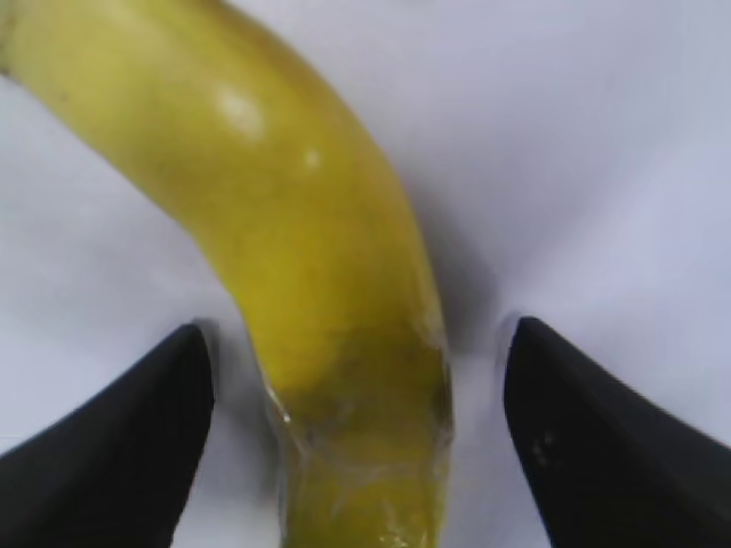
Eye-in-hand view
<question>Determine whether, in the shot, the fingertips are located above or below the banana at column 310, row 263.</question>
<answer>below</answer>
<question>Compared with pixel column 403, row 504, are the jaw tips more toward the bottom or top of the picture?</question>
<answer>top</answer>
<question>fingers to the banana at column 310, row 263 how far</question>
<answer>37 millimeters</answer>
